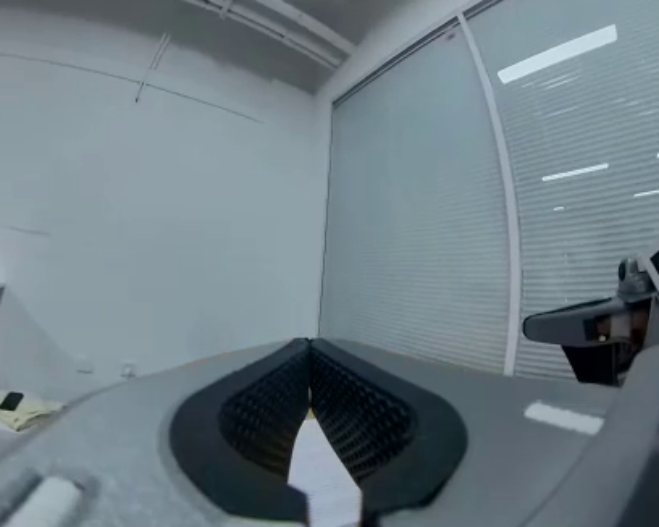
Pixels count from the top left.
Question: i need the depth for pixel column 189, row 244
Roughly is fine.
Answer: approx. 1.4 m

Question: How far is pixel column 130, row 317 from where the picture was taken? Roughly is fine.
Answer: approx. 1.2 m

Question: Pixel column 399, row 278: less than 2 m from camera?
Answer: yes

